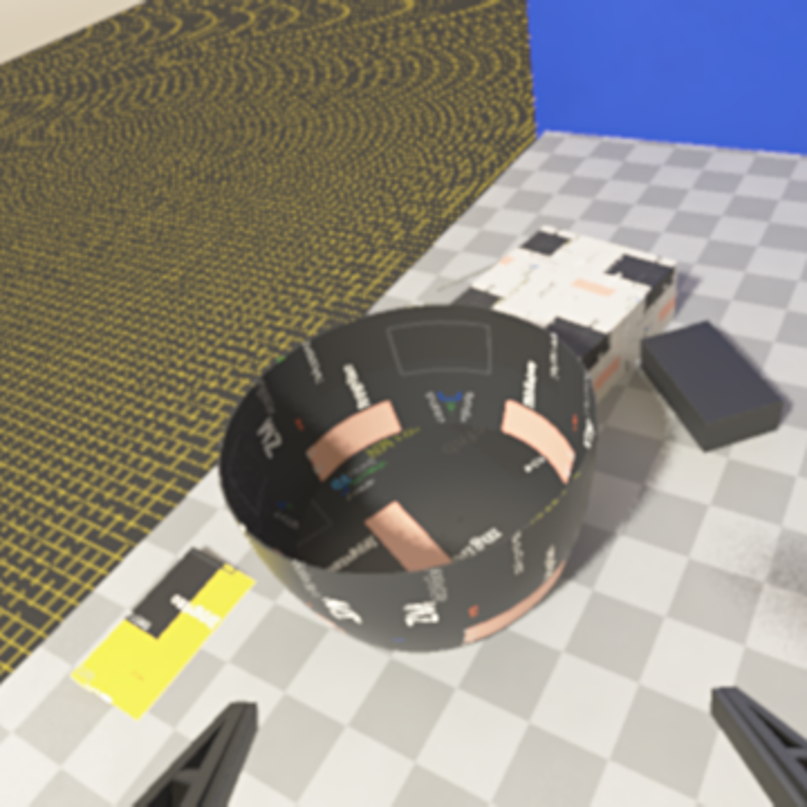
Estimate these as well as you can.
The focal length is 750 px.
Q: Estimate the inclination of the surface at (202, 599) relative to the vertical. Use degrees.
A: 81
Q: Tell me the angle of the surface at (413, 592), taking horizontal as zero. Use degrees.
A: 87
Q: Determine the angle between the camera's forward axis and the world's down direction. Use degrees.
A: 49
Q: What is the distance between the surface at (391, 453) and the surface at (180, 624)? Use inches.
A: 6.8
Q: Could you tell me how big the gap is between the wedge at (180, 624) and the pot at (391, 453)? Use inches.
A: 1.1
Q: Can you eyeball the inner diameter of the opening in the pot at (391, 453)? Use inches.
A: 8.2
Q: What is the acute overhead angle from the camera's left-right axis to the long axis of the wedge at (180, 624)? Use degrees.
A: 57
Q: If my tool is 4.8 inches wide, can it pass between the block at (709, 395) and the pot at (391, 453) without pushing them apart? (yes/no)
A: no
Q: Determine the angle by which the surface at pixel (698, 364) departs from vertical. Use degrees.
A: 90
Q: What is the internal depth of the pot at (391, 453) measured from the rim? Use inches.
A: 3.7
